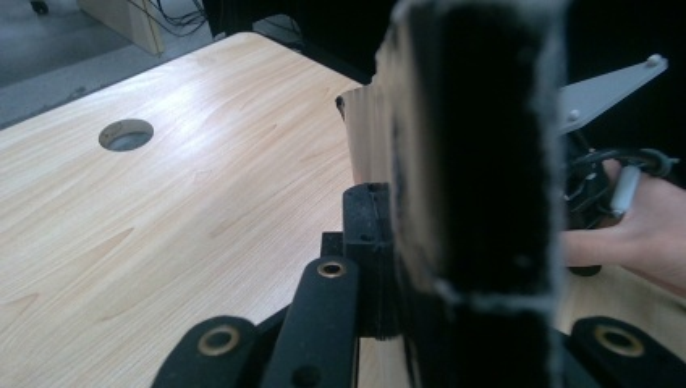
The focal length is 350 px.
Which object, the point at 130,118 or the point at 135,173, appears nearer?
the point at 135,173

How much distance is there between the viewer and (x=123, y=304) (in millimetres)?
245

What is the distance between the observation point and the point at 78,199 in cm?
29.6

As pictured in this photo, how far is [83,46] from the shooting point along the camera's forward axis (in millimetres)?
1476

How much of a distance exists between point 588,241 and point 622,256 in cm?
2.0

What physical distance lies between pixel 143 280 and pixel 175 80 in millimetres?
263

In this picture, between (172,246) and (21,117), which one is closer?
(172,246)

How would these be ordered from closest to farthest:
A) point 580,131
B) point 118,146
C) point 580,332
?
1. point 580,332
2. point 580,131
3. point 118,146

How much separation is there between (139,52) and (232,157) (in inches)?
58.91

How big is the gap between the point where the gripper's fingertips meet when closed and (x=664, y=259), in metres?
0.21

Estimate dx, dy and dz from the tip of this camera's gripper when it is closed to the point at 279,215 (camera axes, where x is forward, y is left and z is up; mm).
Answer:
(196, 66, -12)

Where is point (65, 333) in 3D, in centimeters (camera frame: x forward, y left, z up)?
(22.9, 18.3, -9.2)

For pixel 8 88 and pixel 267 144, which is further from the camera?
pixel 8 88

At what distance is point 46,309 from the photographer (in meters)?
0.24

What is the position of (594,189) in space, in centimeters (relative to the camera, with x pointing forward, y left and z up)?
(22.6, -16.3, 0.3)

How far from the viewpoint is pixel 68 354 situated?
22.1cm

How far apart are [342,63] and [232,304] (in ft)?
4.36

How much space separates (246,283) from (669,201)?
0.953 ft

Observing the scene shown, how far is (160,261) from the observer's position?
26.9cm

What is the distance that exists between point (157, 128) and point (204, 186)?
9.9 centimetres

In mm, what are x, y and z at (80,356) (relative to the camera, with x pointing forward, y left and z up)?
(221, 167, -103)

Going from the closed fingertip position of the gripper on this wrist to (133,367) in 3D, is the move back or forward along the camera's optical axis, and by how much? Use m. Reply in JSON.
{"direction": "forward", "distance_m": 0.107}

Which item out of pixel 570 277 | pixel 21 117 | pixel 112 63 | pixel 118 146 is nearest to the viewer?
pixel 570 277

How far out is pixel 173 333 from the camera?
0.775 feet

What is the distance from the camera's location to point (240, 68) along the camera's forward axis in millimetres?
450

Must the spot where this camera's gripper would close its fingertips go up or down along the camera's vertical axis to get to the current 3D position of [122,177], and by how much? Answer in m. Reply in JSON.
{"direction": "up", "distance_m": 0.023}

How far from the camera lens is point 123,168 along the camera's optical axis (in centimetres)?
32.3
